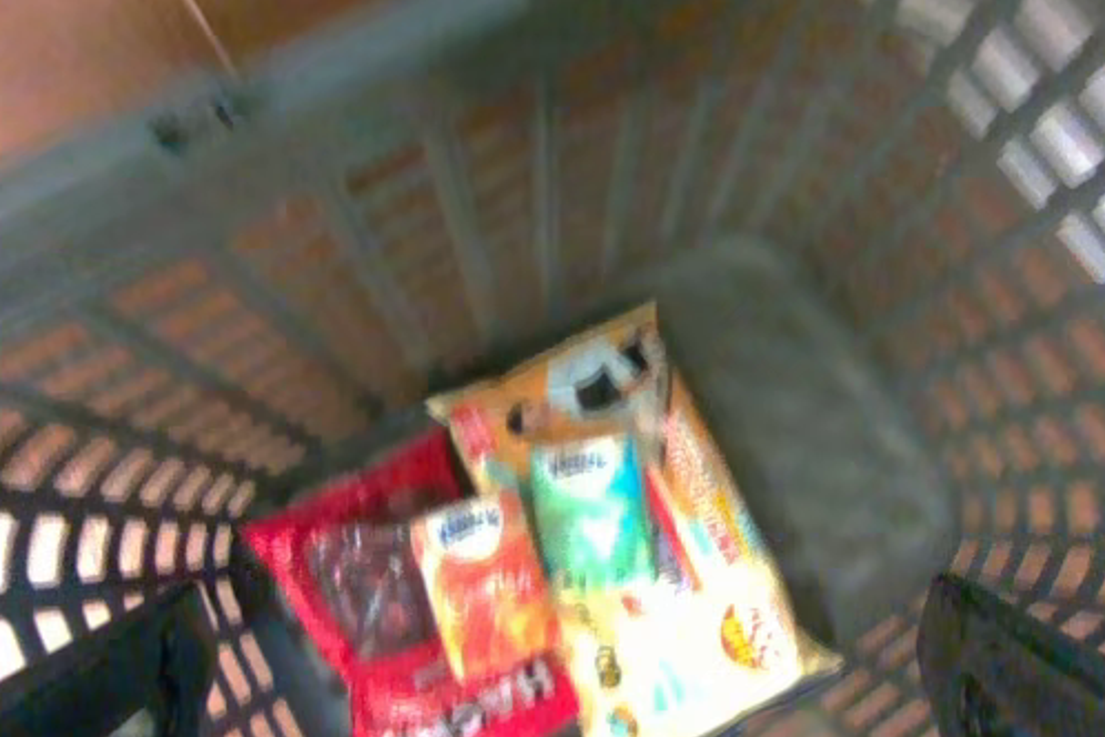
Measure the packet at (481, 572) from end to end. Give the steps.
True size ≈ 8.3 cm
Edge pixels: (459, 503), (511, 665)
Size in the image = √((511 - 459)² + (665 - 503)²) = 170 px
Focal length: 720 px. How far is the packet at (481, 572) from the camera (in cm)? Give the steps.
Distance = focal length × true size / size in the image = 720 × 8.3 / 170 = 35.2 cm
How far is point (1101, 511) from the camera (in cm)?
26.3
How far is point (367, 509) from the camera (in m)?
0.38
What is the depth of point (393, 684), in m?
0.35
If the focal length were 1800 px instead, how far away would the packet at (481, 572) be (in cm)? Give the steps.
Distance = focal length × true size / size in the image = 1800 × 8.3 / 170 = 87.9 cm
